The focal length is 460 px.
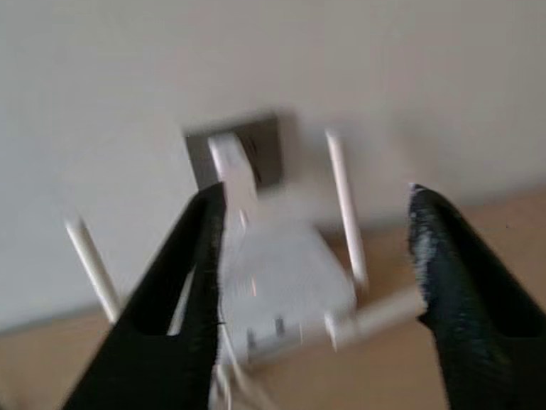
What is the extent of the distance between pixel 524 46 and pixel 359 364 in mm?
342

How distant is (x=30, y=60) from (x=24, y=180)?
0.334 ft

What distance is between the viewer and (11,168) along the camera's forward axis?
377 millimetres

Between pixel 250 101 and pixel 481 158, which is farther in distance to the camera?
pixel 481 158

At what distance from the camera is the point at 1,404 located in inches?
18.41

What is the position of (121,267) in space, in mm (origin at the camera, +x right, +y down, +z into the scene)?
(-153, 63, 461)

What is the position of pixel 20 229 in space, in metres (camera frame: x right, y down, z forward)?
(-0.226, 0.022, 0.409)

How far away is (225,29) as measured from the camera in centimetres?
35.5

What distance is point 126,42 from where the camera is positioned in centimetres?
34.6

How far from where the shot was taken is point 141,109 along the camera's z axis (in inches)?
14.73

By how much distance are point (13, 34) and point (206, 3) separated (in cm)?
13.9

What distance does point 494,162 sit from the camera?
512 mm

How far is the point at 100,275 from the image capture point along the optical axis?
402mm

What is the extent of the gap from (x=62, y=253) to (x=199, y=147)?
0.556 ft

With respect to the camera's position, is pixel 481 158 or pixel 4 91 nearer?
pixel 4 91

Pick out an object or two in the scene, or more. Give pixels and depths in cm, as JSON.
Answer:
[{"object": "router", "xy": [286, 285], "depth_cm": 50.0}]

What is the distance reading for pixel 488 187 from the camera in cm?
53.8
